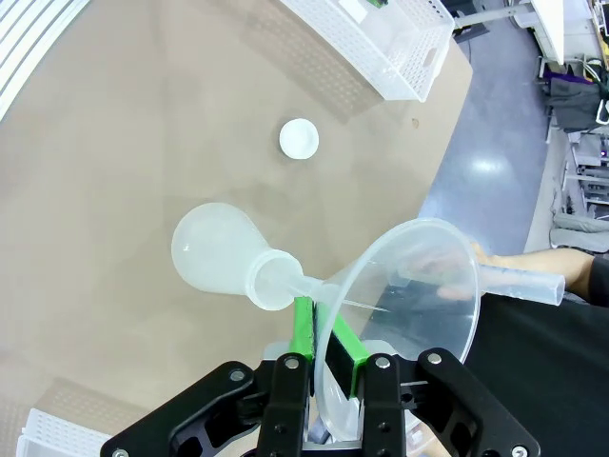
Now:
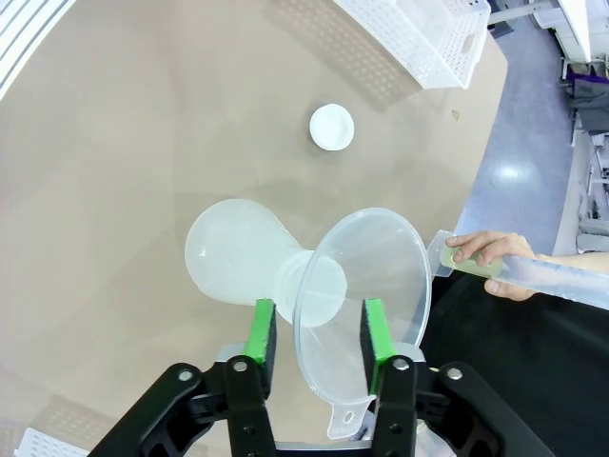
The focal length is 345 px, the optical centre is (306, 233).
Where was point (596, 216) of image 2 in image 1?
[570, 211]
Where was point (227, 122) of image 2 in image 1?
[207, 136]
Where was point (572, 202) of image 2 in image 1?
[545, 197]
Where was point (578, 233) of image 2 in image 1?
[551, 228]
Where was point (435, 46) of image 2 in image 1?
[399, 59]
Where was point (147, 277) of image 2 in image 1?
[139, 271]
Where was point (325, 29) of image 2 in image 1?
[296, 49]
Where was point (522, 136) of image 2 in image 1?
[496, 133]
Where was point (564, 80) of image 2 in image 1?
[541, 78]
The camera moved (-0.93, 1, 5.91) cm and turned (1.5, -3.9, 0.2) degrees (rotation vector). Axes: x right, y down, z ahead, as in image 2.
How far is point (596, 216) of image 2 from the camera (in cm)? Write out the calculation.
Same point in image 1: (570, 211)
Lens distortion: too large to triangulate
Depth by eye ≈ 356.8 cm
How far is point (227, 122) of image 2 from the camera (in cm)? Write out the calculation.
Same point in image 1: (207, 136)
Lens distortion: too large to triangulate
Depth by eye ≈ 33.0 cm
